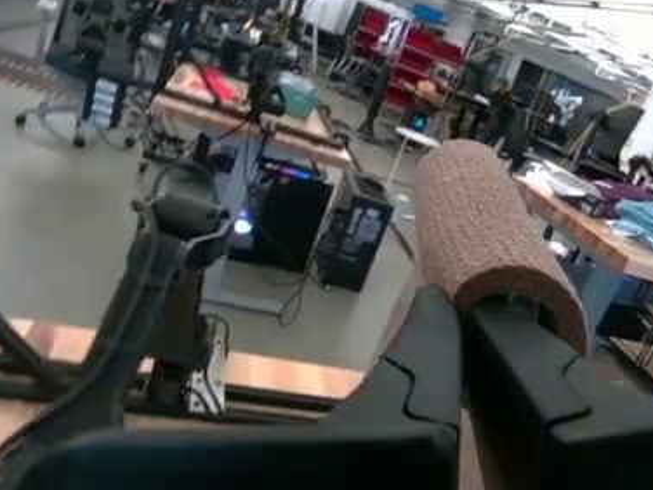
Input: Figure out whether the spot at pixel (627, 13) or the spot at pixel (61, 258) is nearer the camera.
Output: spot at pixel (61, 258)
Input: Need depth of the spot at pixel (242, 89) from the camera. Give it in cm. Round it. Number only.
Output: 263
Input: Taking the spot at pixel (165, 263) as the closer one, how much farther is the spot at pixel (25, 181)? Give it in cm. Round it. Number only.
Output: 247
Input: Who's closer to the camera, the spot at pixel (211, 112) or the spot at pixel (264, 388)?
Output: spot at pixel (264, 388)
Input: Estimate how far the spot at pixel (61, 258) lies from the spot at pixel (242, 89) in the physical scene. Give it in cm. Round it. Number only.
Output: 105
